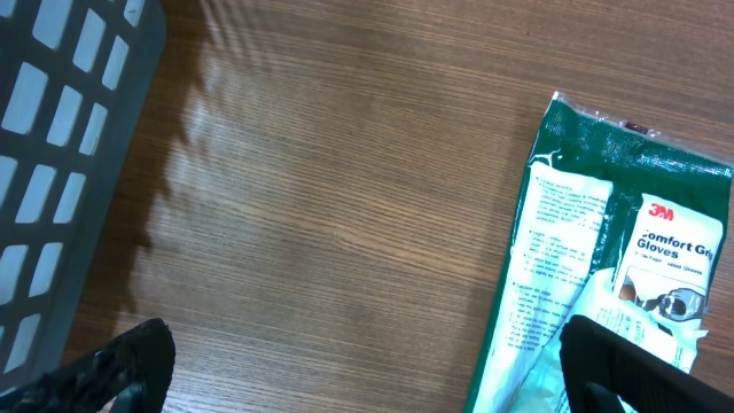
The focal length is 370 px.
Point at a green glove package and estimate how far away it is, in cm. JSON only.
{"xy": [623, 212], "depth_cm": 23.1}
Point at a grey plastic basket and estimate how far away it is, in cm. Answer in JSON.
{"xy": [80, 45], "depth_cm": 16.5}
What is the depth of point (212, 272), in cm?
23.6
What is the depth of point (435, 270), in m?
0.239
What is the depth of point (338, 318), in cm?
23.6
